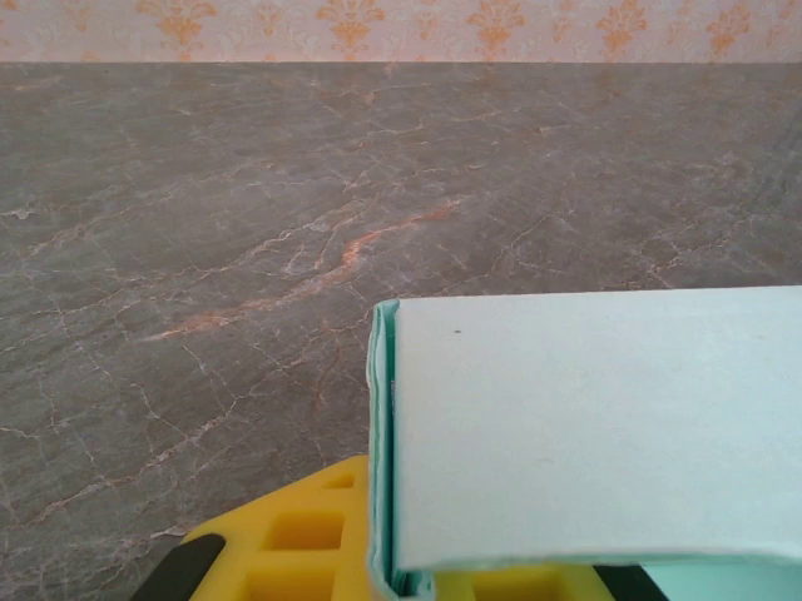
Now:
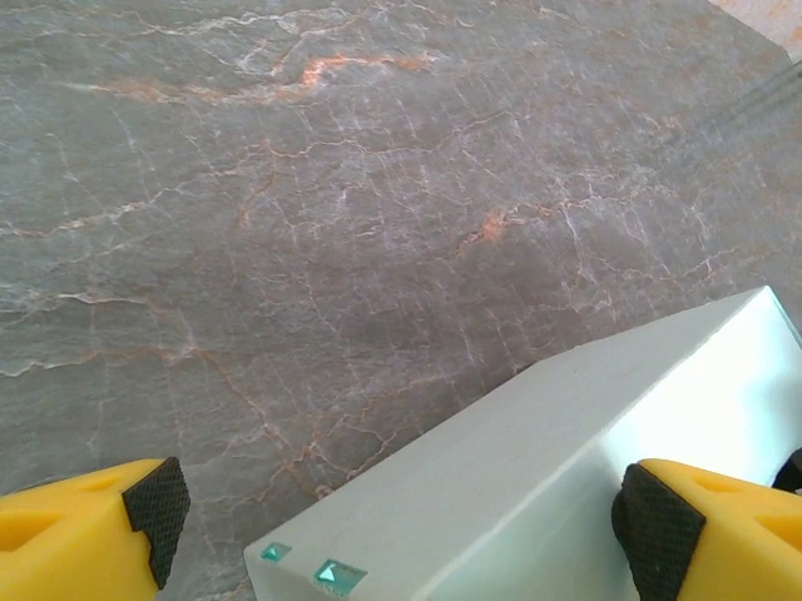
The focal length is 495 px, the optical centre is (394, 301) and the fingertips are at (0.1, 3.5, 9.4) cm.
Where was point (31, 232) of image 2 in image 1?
[122, 478]
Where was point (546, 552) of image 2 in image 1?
out of view
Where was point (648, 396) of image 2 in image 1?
out of view
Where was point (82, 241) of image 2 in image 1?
[168, 472]
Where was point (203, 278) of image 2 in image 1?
[291, 472]
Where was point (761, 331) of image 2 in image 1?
out of view
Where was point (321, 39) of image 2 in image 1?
[351, 225]
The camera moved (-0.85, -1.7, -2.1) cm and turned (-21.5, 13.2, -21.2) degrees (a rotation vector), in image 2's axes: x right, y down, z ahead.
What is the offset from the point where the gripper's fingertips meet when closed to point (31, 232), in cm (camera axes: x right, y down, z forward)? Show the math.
In image 1: (122, 478)
Lens distortion: small
Corrected for the turn = (122, 478) rotated by (21.5, -13.2, 21.2) degrees = (-60, 154)
Shift in x = -60 - 31 = -91 px
Pixels from centre = -60 - 394 = -454 px
Depth = (focal length × move right - pixels from centre × move ahead) / shift = (495 × (-0.85) - (-454) × (-2.1)) / (-91) = (-420.75 - 953.4) / (-91) = -1374.15 / (-91) = 15.1 cm
Right of the camera = (x - centre x) × depth / focal length = (31 - 394) × 15.1 / 495 = -11.1 cm
Down from the camera = (y - centre y) × depth / focal length = (232 - 301) × 15.1 / 495 = -2.1 cm
From the fingertips = (right, down, depth) - fingertips = (-11.1, -2.1, 15.1) - (0.1, 3.5, 9.4) = (-11.2, -5.6, 5.7) cm
Between the fingers? no
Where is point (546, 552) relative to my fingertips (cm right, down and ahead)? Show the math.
In image 1: out of view, so can't triangulate
Estimated depth ≈ 8.5 cm
Right of the camera = (x - centre x) × depth / focal length = (546 - 394) × 8.5 / 495 = 2.6 cm
Down from the camera = (y - centre y) × depth / focal length = (552 - 301) × 8.5 / 495 = 4.3 cm
From the fingertips = (right, down, depth) - fingertips = (2.6, 4.3, 8.5) - (0.1, 3.5, 9.4) = (2.5, 0.8, -0.9) cm
Between the fingers? maybe
